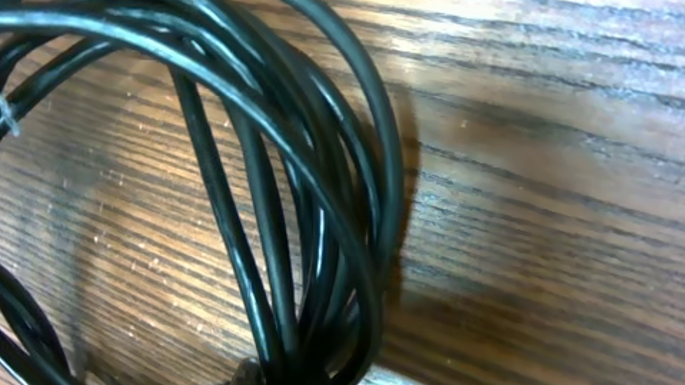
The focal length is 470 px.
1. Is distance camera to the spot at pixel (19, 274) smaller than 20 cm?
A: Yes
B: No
A
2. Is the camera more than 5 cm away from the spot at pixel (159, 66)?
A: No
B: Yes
B
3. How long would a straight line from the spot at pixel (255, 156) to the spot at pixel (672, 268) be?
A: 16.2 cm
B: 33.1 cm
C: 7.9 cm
C
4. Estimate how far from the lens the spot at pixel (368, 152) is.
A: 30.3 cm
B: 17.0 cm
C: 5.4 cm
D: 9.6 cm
D
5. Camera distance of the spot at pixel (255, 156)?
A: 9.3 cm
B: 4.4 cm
A
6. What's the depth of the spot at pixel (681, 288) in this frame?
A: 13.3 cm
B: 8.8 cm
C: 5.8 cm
B
